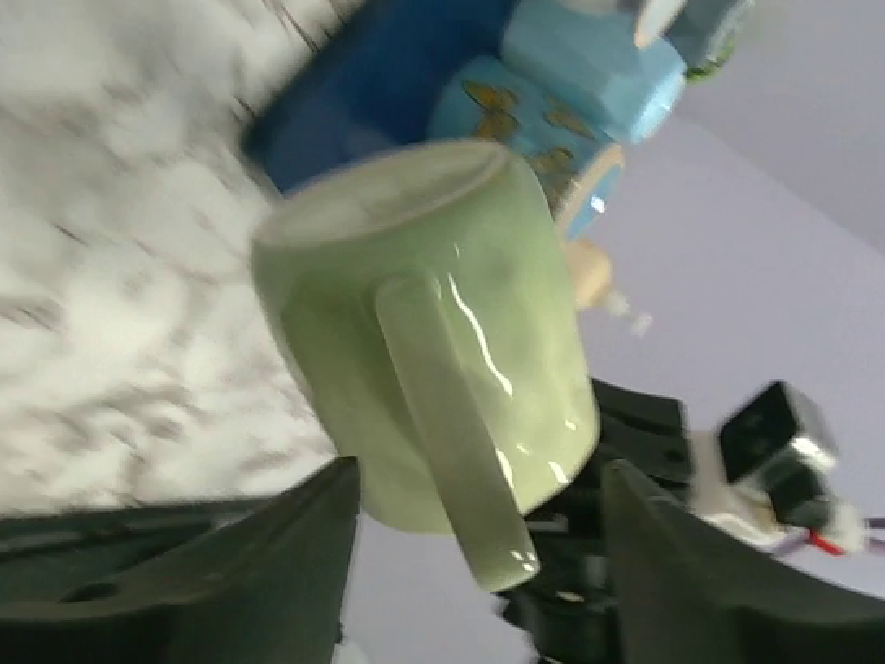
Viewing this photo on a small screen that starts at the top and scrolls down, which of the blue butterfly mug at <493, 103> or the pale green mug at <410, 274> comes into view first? The blue butterfly mug
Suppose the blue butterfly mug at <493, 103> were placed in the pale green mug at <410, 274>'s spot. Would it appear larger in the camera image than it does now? Yes
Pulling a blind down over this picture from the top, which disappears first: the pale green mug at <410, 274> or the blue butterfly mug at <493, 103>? The blue butterfly mug
